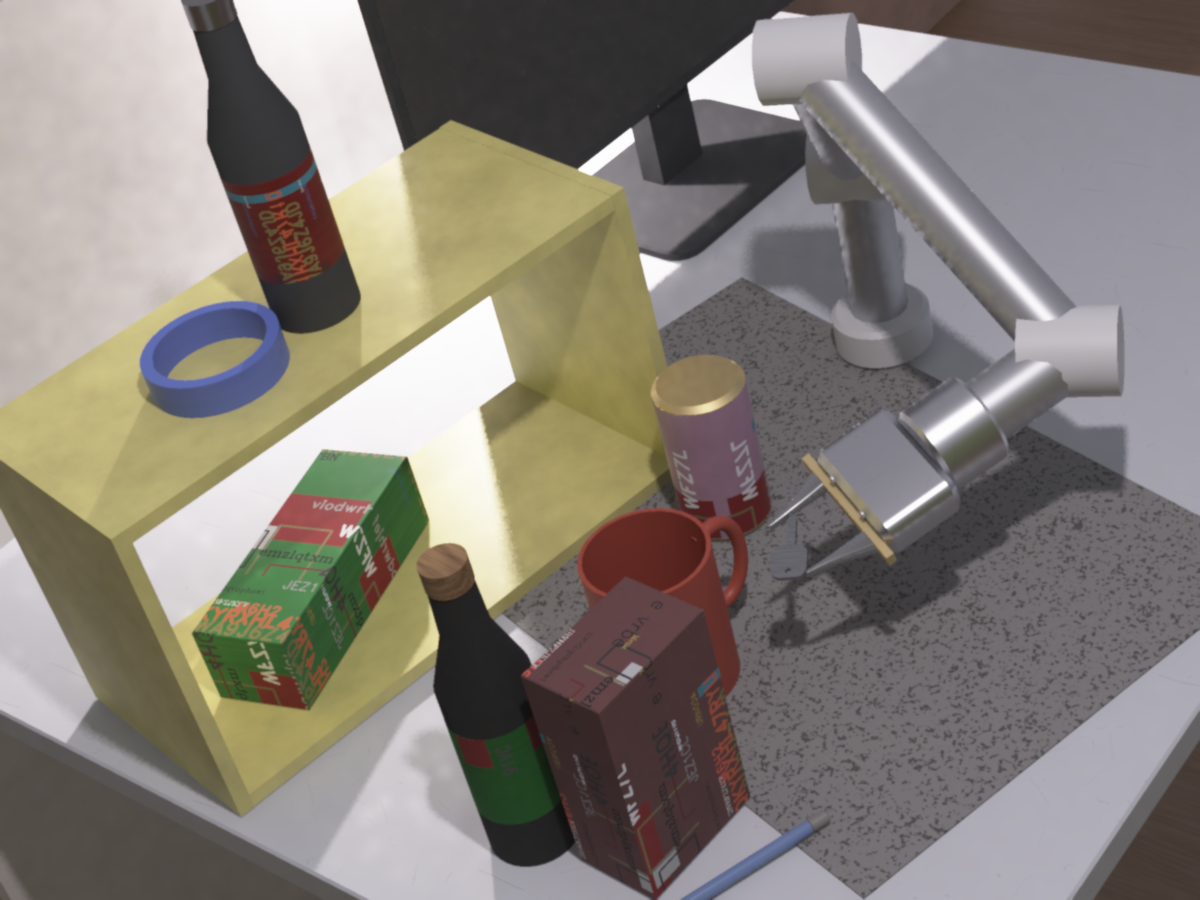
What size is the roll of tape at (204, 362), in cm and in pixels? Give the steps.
Actual span: about 9.0 cm
Edges: (147, 384), (282, 334)
Apparent span = sqrt((282 - 147)^2 + (384 - 334)^2) = 144 px
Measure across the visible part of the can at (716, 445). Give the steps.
Actual span: about 6.4 cm
Edges: (667, 458), (757, 435)
Apparent span = sqrt((757 - 667)^2 + (458 - 435)^2) = 93 px
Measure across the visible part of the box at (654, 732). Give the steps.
Actual span: about 11.1 cm
Edges: (551, 767), (728, 708)
Apparent span = sqrt((728 - 551)^2 + (767 - 708)^2) = 187 px
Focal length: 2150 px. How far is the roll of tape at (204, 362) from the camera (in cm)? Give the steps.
Depth = focal length * actual span / apparent span = 2150 * 9.0 / 144 = 134.4 cm
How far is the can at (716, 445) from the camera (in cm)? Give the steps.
Depth = focal length * actual span / apparent span = 2150 * 6.4 / 93 = 148.0 cm
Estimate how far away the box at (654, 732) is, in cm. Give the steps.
Depth = focal length * actual span / apparent span = 2150 * 11.1 / 187 = 127.6 cm
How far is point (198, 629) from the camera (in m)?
1.460
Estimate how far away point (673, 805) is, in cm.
127.4
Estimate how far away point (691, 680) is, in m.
1.250
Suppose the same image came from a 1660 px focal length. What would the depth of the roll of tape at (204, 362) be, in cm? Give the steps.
Depth = focal length * actual span / apparent span = 1660 * 9.0 / 144 = 103.8 cm
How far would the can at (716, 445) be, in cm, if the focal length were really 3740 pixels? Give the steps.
Depth = focal length * actual span / apparent span = 3740 * 6.4 / 93 = 257.4 cm
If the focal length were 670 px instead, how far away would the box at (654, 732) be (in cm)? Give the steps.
Depth = focal length * actual span / apparent span = 670 * 11.1 / 187 = 39.8 cm
